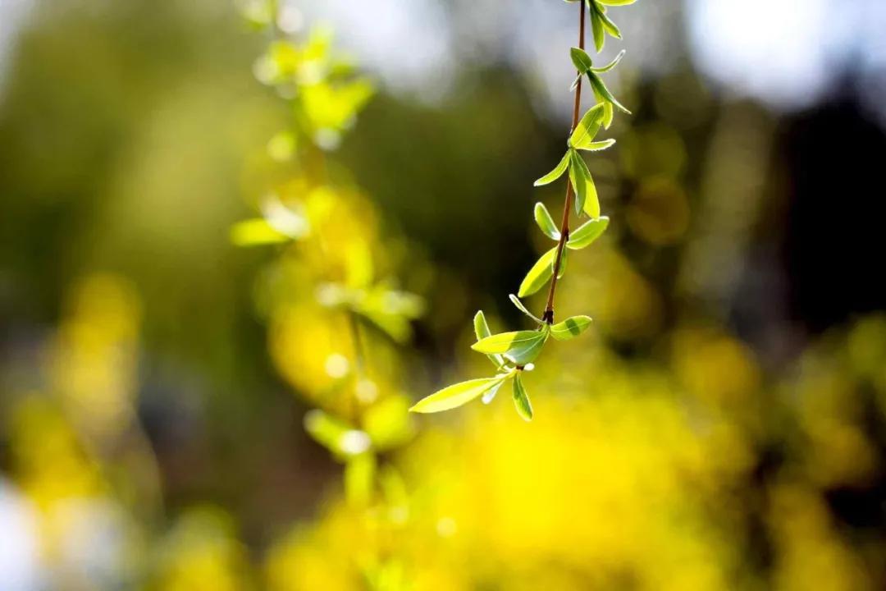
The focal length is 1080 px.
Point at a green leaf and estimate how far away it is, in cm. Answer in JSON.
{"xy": [456, 394], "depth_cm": 22.3}
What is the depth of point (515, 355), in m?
0.217
